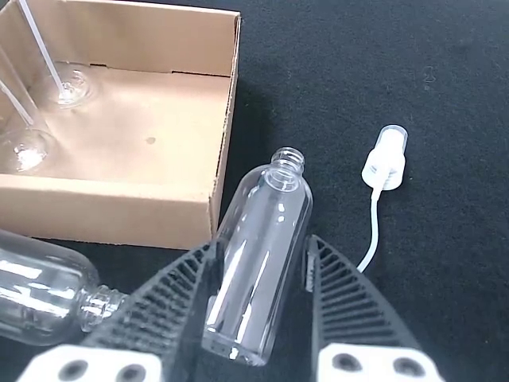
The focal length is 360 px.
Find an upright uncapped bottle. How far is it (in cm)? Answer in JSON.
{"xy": [274, 198], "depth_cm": 18.0}
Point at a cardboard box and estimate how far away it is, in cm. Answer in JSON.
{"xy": [118, 212], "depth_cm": 16.2}
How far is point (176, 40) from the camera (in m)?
0.251
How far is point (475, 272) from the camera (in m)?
0.197
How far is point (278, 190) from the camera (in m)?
0.183
